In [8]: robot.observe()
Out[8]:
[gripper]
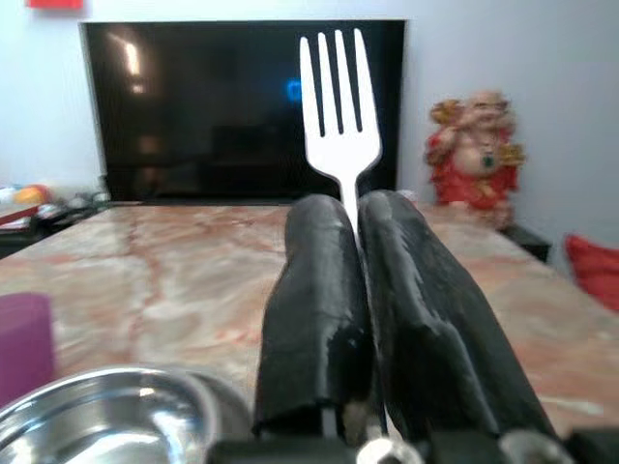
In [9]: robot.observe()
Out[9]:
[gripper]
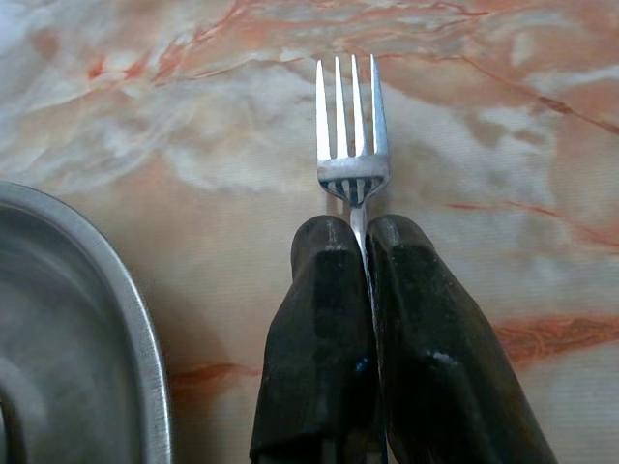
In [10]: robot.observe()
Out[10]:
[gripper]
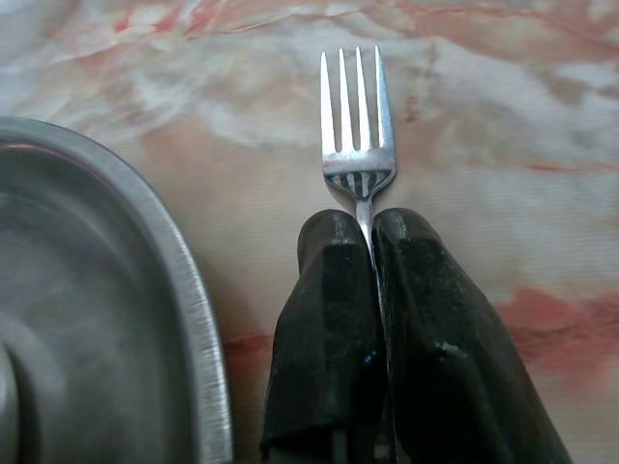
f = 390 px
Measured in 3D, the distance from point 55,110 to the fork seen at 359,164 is 128 mm.
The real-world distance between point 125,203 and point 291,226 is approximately 44 mm.
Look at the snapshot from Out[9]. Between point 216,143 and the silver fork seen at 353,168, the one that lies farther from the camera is point 216,143.
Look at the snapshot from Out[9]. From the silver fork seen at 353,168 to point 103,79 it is 146 mm.
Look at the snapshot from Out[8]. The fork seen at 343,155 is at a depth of 113 mm.
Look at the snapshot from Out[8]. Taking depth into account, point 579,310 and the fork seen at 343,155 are 495 mm apart.
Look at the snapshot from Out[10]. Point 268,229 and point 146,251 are 35 mm apart.
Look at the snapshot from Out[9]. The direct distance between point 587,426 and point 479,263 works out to 46 mm.
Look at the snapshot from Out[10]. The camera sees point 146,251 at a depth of 90 mm.
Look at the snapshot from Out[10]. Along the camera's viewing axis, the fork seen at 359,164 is 126 mm out.
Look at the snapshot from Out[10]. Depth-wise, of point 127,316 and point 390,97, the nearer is point 127,316.
